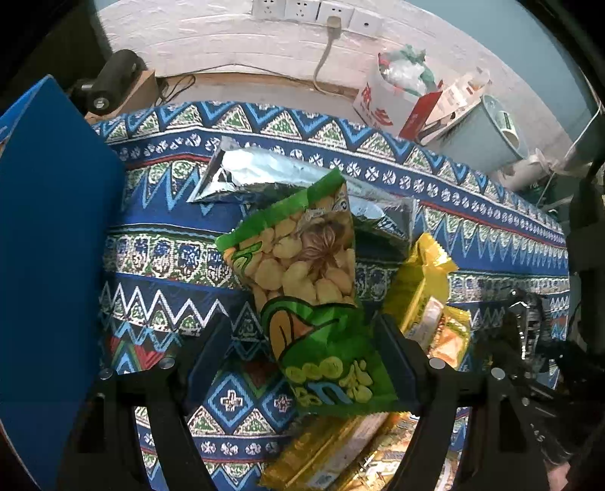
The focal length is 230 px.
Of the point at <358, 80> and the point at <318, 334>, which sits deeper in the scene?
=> The point at <358, 80>, it's more distant.
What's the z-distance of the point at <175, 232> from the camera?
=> The depth is 4.8 in.
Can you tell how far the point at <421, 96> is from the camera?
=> The point at <421, 96> sits about 14.7 in away.
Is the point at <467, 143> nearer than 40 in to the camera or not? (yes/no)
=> yes
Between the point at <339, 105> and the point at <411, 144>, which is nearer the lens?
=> Going with the point at <411, 144>.
